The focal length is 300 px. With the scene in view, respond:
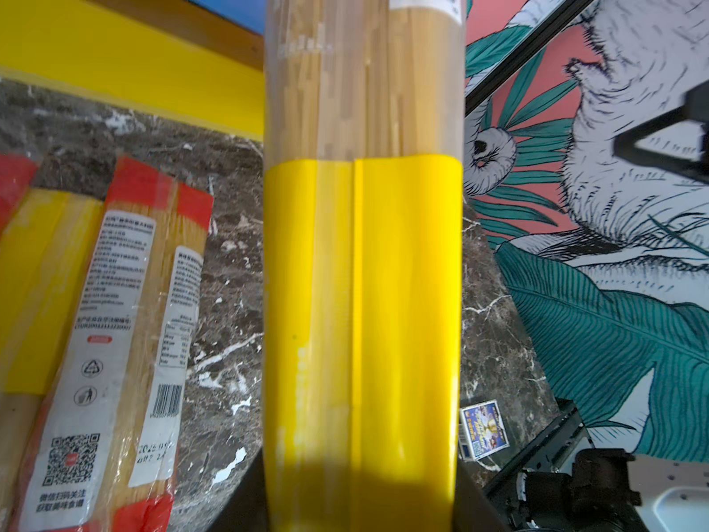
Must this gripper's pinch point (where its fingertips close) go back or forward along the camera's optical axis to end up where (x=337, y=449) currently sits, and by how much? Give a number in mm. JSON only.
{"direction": "back", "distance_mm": 29}

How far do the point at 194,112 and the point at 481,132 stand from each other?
2.433ft

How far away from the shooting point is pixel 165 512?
0.676 feet

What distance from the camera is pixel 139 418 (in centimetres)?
20.4

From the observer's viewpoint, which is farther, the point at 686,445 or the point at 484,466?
the point at 686,445

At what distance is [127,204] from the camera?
247mm

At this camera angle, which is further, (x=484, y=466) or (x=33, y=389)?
(x=484, y=466)

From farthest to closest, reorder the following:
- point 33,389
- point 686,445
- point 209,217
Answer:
point 686,445, point 209,217, point 33,389

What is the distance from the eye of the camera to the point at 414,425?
0.067 meters

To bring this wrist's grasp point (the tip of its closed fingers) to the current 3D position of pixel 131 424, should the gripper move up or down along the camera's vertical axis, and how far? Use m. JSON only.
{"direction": "down", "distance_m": 0.050}

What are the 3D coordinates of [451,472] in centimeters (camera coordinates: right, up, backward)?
(2.2, -4.3, -6.8)

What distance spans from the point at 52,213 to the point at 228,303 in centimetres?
14.7

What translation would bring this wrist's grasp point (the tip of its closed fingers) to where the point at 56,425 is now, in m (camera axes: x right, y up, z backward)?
(-0.176, -0.040, -0.081)

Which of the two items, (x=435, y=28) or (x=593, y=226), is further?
(x=593, y=226)

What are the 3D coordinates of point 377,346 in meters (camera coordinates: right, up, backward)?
(0.005, -0.017, -0.067)

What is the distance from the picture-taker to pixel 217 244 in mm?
321

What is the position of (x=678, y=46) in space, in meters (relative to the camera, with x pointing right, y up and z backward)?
(0.589, 0.374, -0.530)

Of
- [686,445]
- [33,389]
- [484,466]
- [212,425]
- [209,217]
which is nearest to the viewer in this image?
[33,389]

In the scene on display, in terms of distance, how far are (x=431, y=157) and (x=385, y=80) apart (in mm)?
21

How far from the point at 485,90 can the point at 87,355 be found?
3.095ft

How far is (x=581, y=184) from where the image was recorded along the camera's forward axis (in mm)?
649

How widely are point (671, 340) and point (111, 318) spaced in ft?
2.722

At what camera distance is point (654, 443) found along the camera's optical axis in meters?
0.570

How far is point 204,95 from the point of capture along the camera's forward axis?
1.227ft

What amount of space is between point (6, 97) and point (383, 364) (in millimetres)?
398

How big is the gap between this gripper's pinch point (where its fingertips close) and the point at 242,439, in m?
0.219

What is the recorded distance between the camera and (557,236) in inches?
26.94
